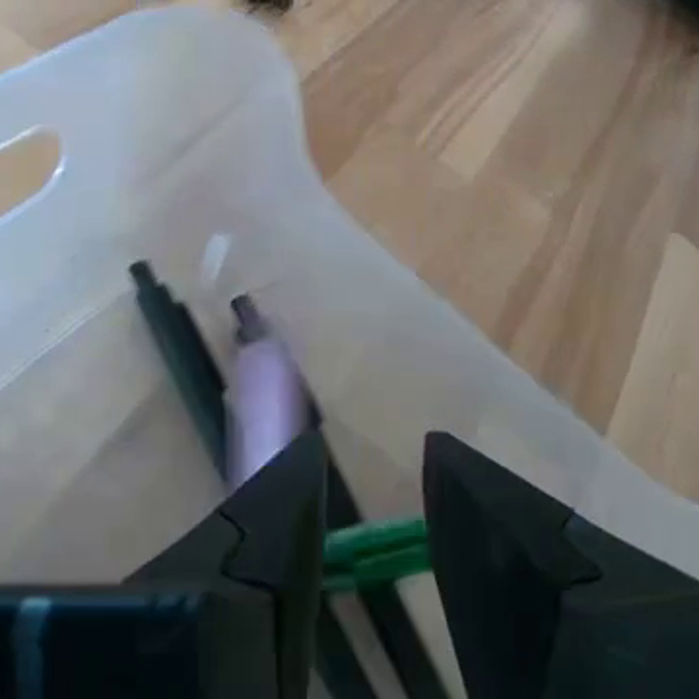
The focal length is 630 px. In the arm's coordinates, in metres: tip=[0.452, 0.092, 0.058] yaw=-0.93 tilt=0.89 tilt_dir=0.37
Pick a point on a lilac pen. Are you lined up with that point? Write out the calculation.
Lilac pen: at (266, 432)
Going straight down, the gripper lands at: (282, 547)
Offset right in the image ≈ -0.009 m
Offset up in the image ≈ 0.026 m
Image right, in the arm's axes = (cos(yaw), sin(yaw)) = (cos(-0.93), sin(-0.93)) = (0.598, -0.802)
Image up, in the arm's axes = (-sin(yaw), cos(yaw)) = (0.802, 0.598)
Move = offset right * image right + offset up * image up = -0.009 * (0.598, -0.802) + 0.026 * (0.802, 0.598) = (0.015, 0.023) m
Target = tip + move = (0.452, 0.092) + (0.015, 0.023) = (0.467, 0.115) m
Distance to move = sqrt(0.015^2 + 0.023^2) = 0.027 m
Lined up (within 0.02 m)? 0.027 >= 0.02, so no
